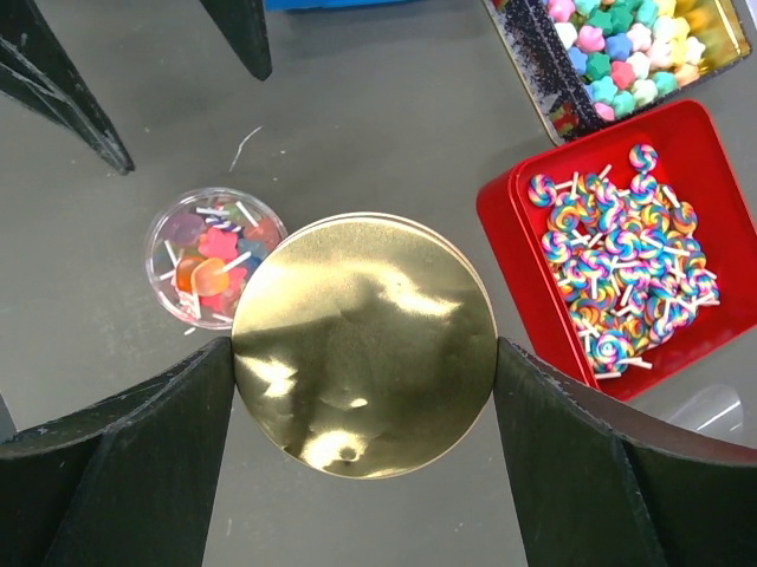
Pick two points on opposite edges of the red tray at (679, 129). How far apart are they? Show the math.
Real size ≈ 19.6 cm
Edges: (517, 304), (746, 209)
Size in the image = √((746 - 517)² + (304 - 209)²) = 248 px
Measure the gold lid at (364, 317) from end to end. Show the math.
Real size ≈ 8.2 cm
Edges: (364, 213), (364, 476)
Size in the image = 476 - 213 = 263 px
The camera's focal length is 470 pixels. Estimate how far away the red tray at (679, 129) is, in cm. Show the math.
Depth = focal length · real size / size in the image = 470 · 19.6 / 248 = 37.1 cm
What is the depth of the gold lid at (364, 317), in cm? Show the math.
Depth = focal length · real size / size in the image = 470 · 8.2 / 263 = 14.7 cm
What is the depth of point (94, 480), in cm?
7.1
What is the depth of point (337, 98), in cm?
35.0
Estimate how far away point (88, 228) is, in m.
0.306
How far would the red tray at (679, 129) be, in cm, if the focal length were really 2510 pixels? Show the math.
Depth = focal length · real size / size in the image = 2510 · 19.6 / 248 = 198.4 cm
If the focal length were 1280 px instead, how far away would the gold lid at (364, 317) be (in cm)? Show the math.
Depth = focal length · real size / size in the image = 1280 · 8.2 / 263 = 39.9 cm
